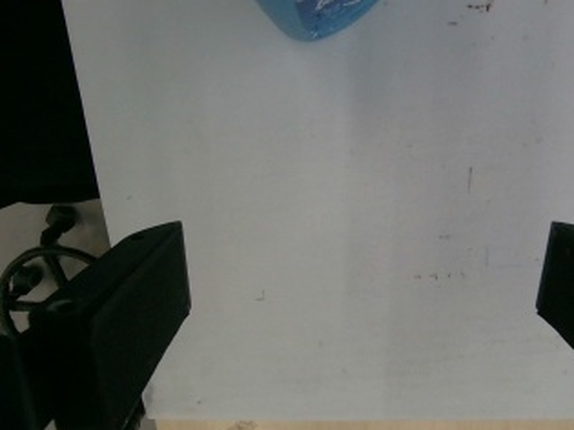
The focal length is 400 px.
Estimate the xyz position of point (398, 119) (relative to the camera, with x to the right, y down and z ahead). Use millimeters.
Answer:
(67, -57, 232)

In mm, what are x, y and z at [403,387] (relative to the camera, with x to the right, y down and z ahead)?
(84, 124, 278)

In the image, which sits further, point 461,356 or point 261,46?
point 461,356

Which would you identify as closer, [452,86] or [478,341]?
[452,86]

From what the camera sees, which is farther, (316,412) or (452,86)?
(316,412)

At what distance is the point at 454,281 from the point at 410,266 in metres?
0.031

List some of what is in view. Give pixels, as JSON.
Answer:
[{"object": "bottle", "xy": [319, 15]}]

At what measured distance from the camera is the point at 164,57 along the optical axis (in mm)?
244

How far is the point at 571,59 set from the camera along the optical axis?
8.19 inches

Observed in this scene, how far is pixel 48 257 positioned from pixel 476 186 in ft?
3.433

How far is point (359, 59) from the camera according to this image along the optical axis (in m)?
0.226

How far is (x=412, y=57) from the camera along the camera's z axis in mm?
222

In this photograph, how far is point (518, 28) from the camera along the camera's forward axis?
209 millimetres

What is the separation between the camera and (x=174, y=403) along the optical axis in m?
0.310

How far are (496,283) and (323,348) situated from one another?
0.414ft

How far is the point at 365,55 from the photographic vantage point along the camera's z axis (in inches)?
8.87

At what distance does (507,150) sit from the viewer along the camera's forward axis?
22.6cm

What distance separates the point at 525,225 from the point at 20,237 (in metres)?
1.248
